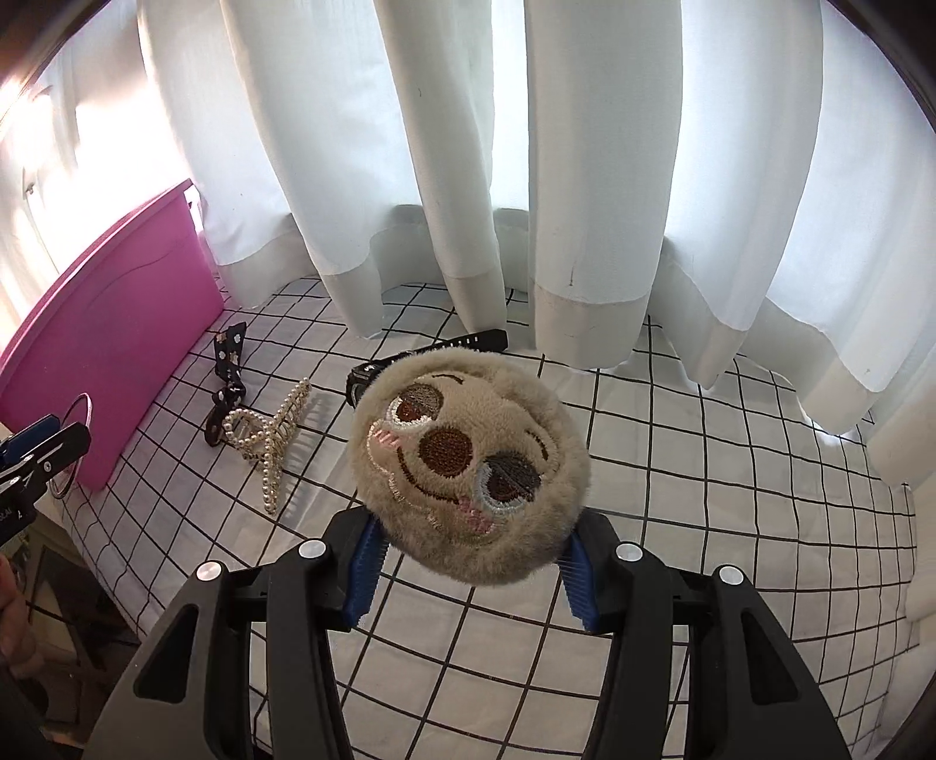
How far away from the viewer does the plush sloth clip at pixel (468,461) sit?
Approx. 8.5 centimetres
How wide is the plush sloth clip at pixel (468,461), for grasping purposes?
Approx. 6.5 centimetres
